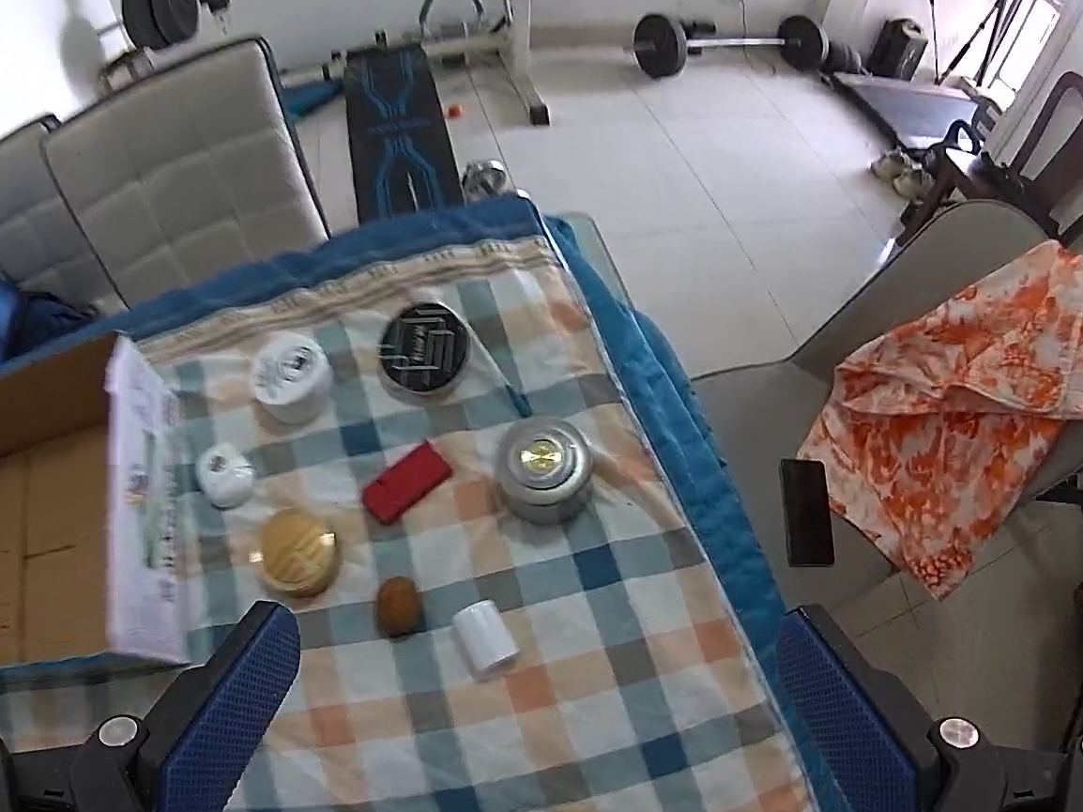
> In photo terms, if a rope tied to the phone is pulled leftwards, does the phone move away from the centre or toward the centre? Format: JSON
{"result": "toward the centre"}
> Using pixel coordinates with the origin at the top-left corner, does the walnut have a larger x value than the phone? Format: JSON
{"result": "no"}
